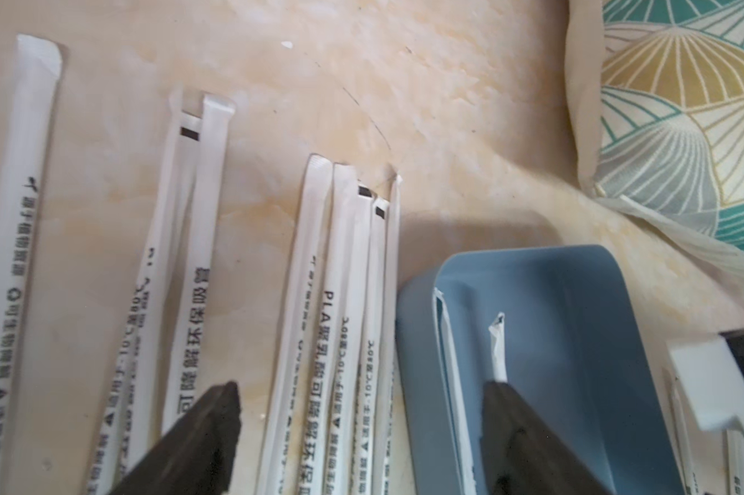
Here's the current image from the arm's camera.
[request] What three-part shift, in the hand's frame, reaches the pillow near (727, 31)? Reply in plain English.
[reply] Looks like 24.4 centimeters right, 6.6 centimeters up and 20.3 centimeters forward.
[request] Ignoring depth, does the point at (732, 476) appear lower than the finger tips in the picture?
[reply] Yes.
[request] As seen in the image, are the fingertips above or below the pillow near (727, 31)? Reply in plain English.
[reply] The fingertips appear below the pillow near (727, 31) in the image.
